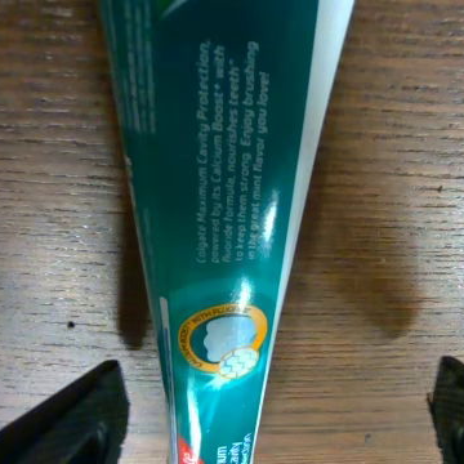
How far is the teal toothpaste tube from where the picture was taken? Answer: About 46 millimeters
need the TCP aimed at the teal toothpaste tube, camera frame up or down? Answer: Up
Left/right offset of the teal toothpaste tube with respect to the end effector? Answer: 5 millimeters left
